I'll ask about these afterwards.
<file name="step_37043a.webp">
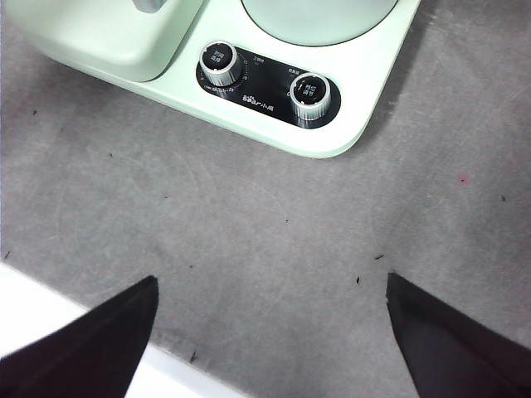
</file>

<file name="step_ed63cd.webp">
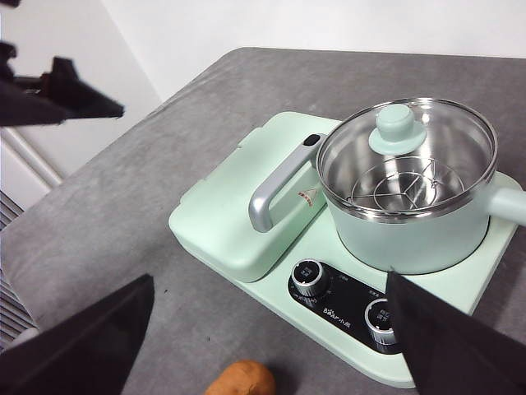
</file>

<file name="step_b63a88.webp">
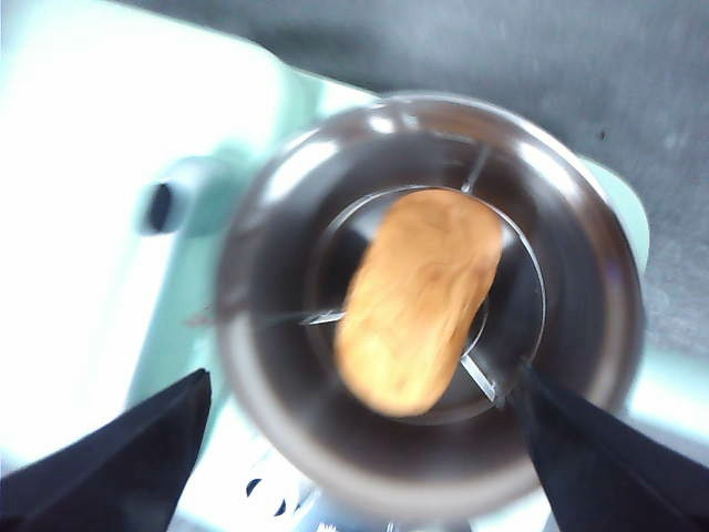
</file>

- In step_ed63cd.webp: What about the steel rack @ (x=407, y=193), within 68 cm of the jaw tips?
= yep
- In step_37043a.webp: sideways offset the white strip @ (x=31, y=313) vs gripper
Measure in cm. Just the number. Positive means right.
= -23.3
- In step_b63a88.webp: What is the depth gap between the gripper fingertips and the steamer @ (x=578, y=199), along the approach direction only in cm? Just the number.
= 5.1
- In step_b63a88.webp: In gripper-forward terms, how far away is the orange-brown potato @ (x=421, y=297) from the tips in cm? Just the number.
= 7.0
